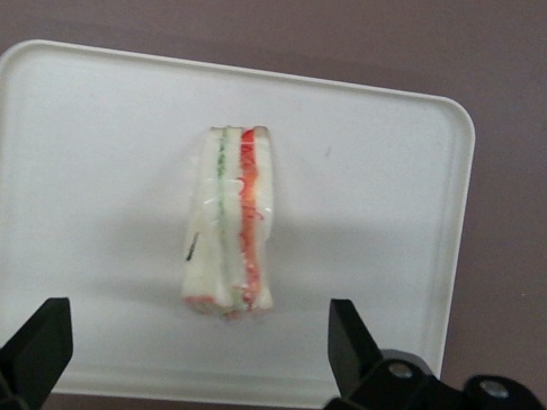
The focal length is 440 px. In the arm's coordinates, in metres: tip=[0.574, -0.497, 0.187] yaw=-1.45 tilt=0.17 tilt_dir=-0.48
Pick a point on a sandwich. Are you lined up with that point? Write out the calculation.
Sandwich: pixel (231, 223)
Going straight down, the gripper lands at: (198, 235)
Gap right in the image ≈ 0.023 m
Gap up in the image ≈ 0.009 m
Image right, in the arm's axes = (cos(yaw), sin(yaw)) = (cos(-1.45), sin(-1.45)) = (0.121, -0.993)
Image up, in the arm's axes = (-sin(yaw), cos(yaw)) = (0.993, 0.121)
Move = gap right · image right + gap up · image up = 0.023 · (0.121, -0.993) + 0.009 · (0.993, 0.121) = (0.012, -0.022) m
Target = tip + move = (0.574, -0.497) + (0.012, -0.022) = (0.586, -0.519) m
Length of the move = √(0.012² + (-0.022)²) = 0.025 m
Lined up (within 0.02 m)? 0.025 ≥ 0.02, so no
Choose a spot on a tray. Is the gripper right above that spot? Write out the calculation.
Tray: pixel (75, 183)
Going straight down, the gripper lands at: (198, 235)
Gap right in the image ≈ -0.091 m
Gap up in the image ≈ 0.035 m
Image right, in the arm's axes = (cos(yaw), sin(yaw)) = (cos(-1.45), sin(-1.45)) = (0.121, -0.993)
Image up, in the arm's axes = (-sin(yaw), cos(yaw)) = (0.993, 0.121)
Move = gap right · image right + gap up · image up = -0.091 · (0.121, -0.993) + 0.035 · (0.993, 0.121) = (0.024, 0.095) m
Target = tip + move = (0.574, -0.497) + (0.024, 0.095) = (0.598, -0.402) m
Length of the move = √(0.024² + 0.095²) = 0.098 m
Lined up (within 0.02 m)? 0.098 ≥ 0.02, so no
